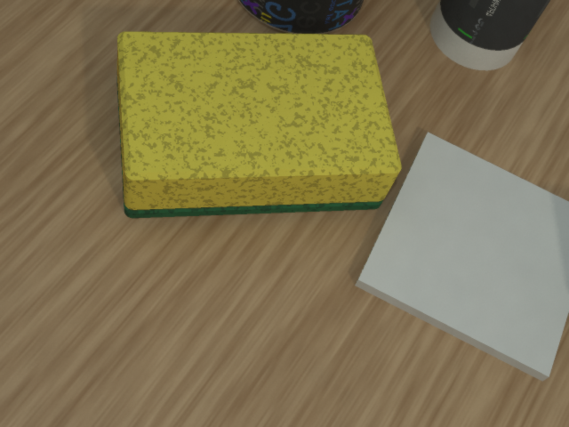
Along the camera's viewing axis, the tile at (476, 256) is 34 cm out.
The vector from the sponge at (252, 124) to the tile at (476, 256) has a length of 11 cm.
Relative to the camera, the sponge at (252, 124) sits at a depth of 32 cm.
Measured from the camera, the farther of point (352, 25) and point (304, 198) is point (352, 25).
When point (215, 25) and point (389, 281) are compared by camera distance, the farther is point (215, 25).
